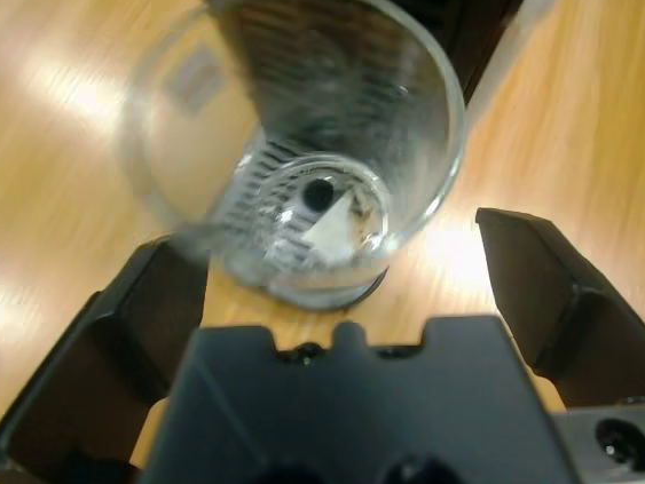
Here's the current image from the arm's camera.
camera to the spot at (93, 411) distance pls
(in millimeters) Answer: 71 mm from the camera.
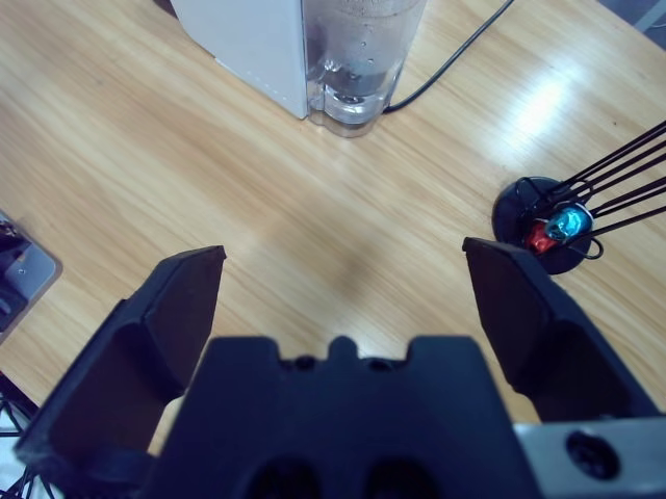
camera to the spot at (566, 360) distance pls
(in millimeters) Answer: 76 mm from the camera.
